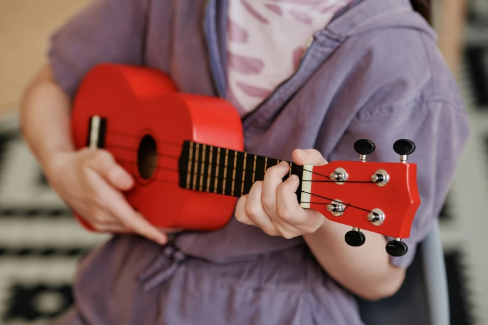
Planning a pinch grasp on the ukulele neck: how wide is it?
1.9 inches.
the red ukulele how wide
5.4 inches.
When you look at this photo, can you tell me which of the two, the red ukulele or the ukulele bridge, is positioned farther away from the camera that took it?
The ukulele bridge.
The ukulele body at (157, 141) from the red ukulele at (216, 161), distance?
5.0 inches.
